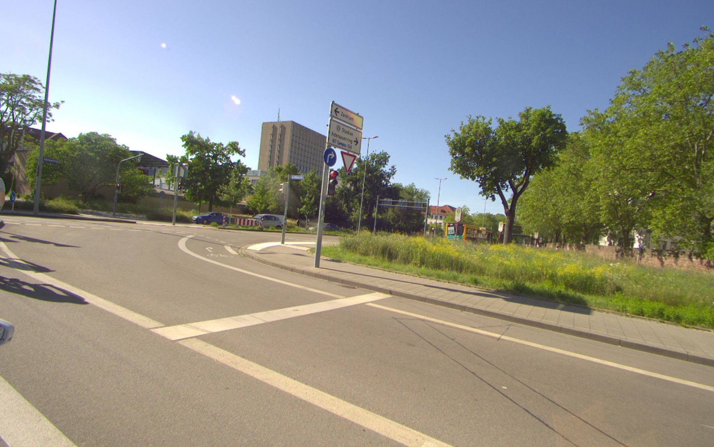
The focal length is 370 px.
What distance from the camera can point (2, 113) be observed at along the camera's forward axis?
50.7m

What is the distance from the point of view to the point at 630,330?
7926mm

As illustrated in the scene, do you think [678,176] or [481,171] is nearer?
[481,171]

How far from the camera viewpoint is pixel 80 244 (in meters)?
11.4

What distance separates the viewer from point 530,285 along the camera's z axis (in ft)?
37.3

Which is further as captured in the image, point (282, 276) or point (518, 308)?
point (282, 276)

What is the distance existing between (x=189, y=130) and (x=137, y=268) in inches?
1875

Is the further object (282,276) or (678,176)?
(678,176)

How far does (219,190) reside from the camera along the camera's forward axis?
46.1 m

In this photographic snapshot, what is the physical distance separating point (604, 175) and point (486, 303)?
104ft

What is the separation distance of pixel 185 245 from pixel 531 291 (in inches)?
506

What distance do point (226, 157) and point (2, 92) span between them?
29.1 metres

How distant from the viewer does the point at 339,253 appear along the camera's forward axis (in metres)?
15.1

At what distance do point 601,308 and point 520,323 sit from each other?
3439 mm

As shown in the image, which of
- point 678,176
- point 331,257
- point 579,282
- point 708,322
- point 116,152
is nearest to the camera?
point 708,322

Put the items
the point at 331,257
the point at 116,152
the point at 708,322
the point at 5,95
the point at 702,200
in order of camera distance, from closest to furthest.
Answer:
the point at 708,322
the point at 331,257
the point at 702,200
the point at 116,152
the point at 5,95

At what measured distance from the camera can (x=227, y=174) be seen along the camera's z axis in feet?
173

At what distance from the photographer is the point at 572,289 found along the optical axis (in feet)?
37.3

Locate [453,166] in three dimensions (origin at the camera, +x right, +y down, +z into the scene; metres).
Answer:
(6.80, -4.65, 26.37)

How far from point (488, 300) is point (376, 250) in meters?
6.32

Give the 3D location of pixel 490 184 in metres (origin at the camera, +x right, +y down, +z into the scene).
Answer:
(8.98, -3.19, 25.02)

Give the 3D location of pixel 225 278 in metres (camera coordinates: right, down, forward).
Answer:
(-3.29, 1.05, 9.06)

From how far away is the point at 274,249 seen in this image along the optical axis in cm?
1681
